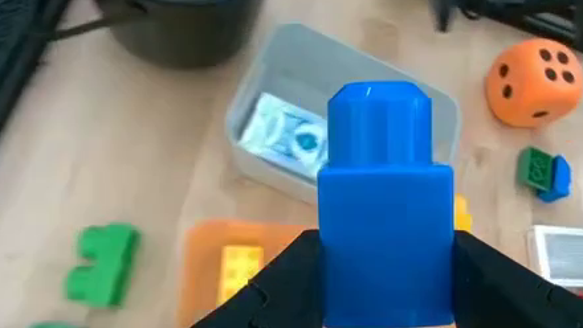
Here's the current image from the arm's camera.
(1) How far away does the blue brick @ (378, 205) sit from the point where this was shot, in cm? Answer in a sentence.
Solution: The depth of the blue brick @ (378, 205) is 9.4 cm.
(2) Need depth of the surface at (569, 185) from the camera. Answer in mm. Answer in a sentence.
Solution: In this image, the depth of the surface at (569, 185) is roughly 456 mm.
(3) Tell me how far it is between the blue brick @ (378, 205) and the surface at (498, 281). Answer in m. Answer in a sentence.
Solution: The estimated distance from the surface at (498, 281) to the blue brick @ (378, 205) is 0.031 m.
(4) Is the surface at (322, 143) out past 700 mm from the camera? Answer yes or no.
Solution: No
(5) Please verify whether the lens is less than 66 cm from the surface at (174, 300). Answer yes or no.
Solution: Yes
